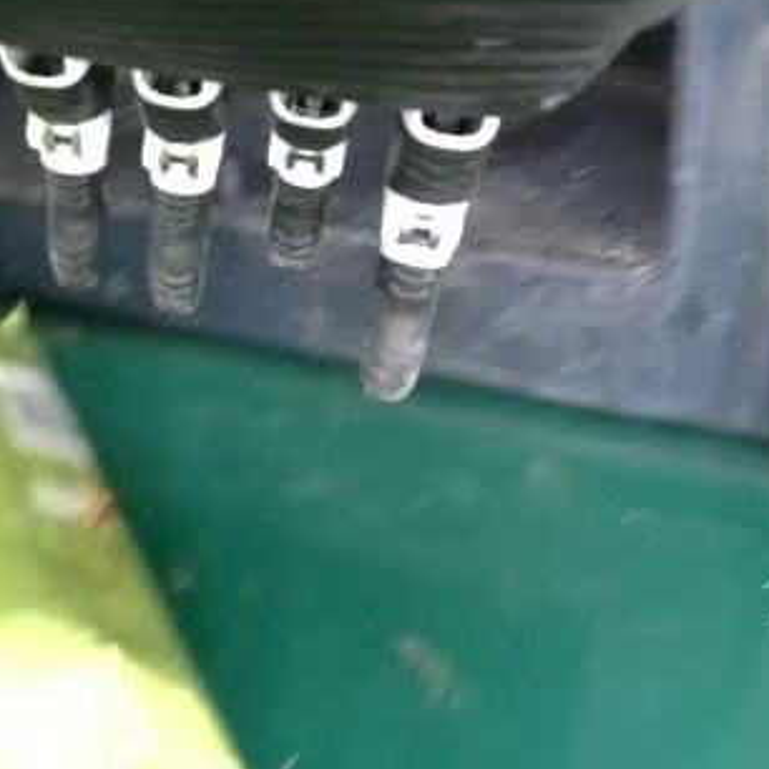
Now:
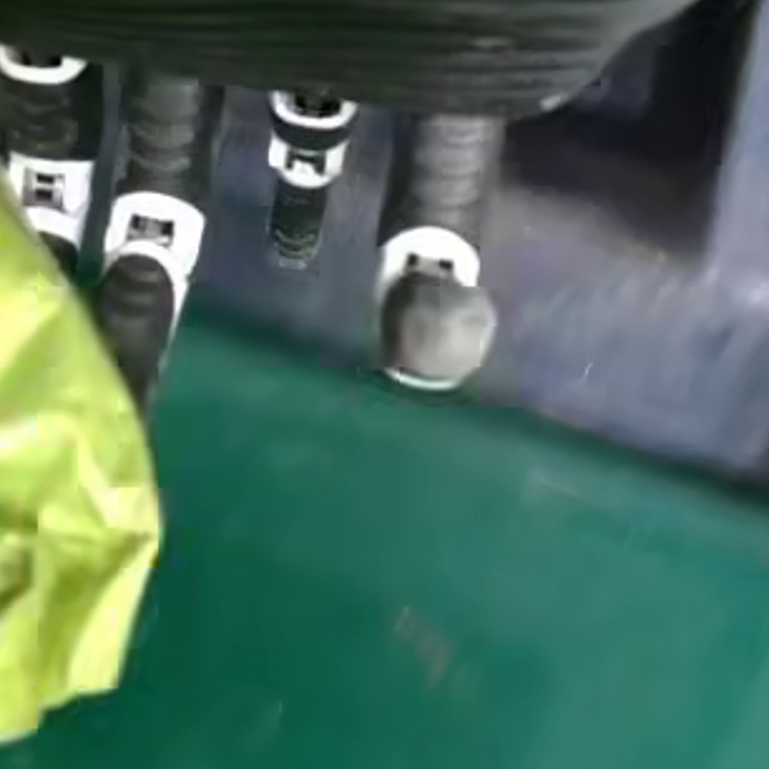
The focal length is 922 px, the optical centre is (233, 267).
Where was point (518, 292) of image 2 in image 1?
[500, 298]
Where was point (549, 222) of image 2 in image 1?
[518, 233]
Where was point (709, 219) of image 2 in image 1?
[670, 212]
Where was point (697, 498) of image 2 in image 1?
[695, 471]
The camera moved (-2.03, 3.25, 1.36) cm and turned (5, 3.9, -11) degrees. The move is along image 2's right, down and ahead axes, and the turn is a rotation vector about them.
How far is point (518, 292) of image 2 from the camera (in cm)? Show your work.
Same point in image 1: (500, 298)
Lens distortion: too large to triangulate
Depth by eye: about 21.0 cm
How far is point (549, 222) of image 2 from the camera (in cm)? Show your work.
Same point in image 1: (518, 233)
Lens distortion: too large to triangulate
Depth by eye: about 20.3 cm
